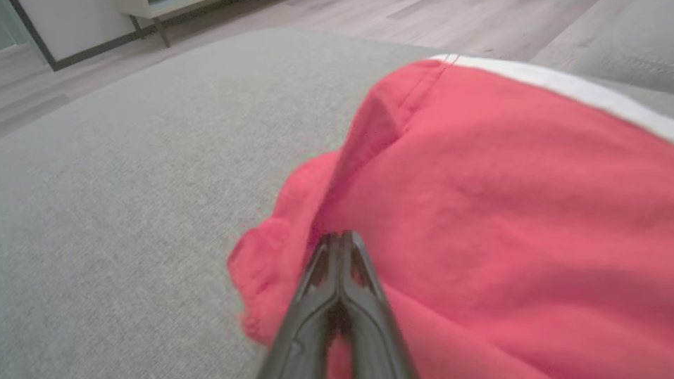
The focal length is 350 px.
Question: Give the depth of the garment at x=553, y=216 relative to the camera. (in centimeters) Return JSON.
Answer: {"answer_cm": 9.9}

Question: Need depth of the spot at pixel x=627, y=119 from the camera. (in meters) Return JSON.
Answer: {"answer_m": 0.123}

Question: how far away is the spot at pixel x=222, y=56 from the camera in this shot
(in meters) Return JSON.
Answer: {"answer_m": 0.404}

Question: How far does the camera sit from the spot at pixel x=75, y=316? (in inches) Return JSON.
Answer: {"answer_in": 6.2}

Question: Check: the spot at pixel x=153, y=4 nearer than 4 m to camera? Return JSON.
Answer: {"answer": true}

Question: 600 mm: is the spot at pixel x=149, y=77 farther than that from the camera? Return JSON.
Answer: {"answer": false}

